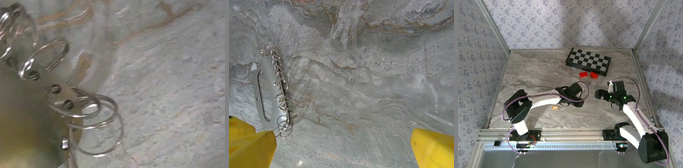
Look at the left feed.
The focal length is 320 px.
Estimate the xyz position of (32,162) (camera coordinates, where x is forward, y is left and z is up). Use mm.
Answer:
(131, 33, -32)

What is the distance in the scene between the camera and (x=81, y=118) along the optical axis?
0.14 meters

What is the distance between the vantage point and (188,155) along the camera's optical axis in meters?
0.15

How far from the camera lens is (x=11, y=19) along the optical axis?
126mm

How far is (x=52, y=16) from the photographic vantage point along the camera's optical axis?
5.15 inches

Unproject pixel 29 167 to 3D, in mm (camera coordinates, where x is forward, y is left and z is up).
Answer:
(130, 34, -35)

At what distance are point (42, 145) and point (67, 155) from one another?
0.038 feet

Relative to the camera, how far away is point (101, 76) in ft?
0.45

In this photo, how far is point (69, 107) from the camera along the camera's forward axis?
13.3cm

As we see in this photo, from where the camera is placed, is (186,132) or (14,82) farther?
(186,132)

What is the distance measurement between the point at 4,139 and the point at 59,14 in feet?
0.18

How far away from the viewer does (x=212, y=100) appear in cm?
15.4

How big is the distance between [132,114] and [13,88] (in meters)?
0.05

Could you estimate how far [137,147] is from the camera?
0.14 meters

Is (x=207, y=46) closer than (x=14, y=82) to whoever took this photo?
No

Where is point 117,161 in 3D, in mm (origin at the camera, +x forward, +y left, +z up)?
(142, -2, -34)

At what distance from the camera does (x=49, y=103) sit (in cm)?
13.1

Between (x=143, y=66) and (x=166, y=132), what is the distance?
32mm

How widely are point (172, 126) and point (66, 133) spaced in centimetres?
5.0

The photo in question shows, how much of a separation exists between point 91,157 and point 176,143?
0.134 feet
